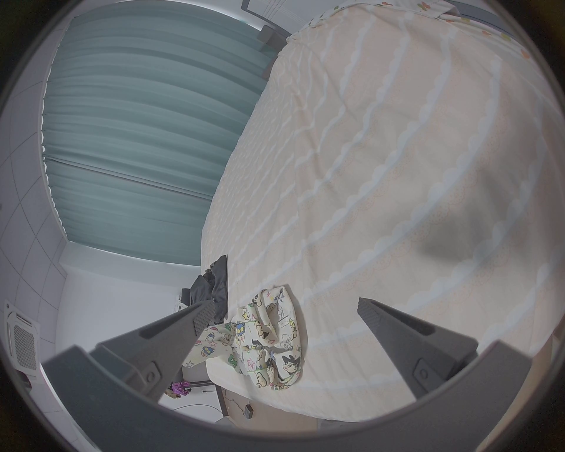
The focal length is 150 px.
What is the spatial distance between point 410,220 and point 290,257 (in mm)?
224

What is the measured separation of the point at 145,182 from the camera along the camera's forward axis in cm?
129.9

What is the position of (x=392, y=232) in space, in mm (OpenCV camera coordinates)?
(134, 8, 159)

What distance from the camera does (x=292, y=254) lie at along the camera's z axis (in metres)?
0.304

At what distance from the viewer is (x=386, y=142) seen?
0.557ft

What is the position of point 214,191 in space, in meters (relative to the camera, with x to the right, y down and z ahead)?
(-0.814, -0.418, 1.711)

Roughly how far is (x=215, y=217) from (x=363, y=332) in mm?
1119

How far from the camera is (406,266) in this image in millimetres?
139

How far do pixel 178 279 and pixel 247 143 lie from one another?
8.462ft

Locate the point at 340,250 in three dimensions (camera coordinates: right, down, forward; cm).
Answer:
(8.7, 3.6, 21.6)

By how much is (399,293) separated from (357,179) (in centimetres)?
16.5

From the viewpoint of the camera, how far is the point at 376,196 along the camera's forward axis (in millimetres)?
183

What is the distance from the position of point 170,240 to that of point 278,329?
8.057 ft

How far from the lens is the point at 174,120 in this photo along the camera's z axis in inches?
39.99

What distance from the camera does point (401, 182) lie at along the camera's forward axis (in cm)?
15.5

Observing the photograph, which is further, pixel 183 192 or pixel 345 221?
pixel 183 192

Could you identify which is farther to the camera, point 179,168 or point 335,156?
point 179,168

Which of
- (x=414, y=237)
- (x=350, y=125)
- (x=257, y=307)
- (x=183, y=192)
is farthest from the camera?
(x=183, y=192)

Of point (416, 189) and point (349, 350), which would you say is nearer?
point (416, 189)

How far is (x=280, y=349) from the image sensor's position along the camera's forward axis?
0.245m

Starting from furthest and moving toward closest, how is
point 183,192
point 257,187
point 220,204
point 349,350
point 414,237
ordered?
point 183,192
point 220,204
point 257,187
point 349,350
point 414,237

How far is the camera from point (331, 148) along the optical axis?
25.7cm

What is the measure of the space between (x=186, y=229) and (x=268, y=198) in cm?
205.4
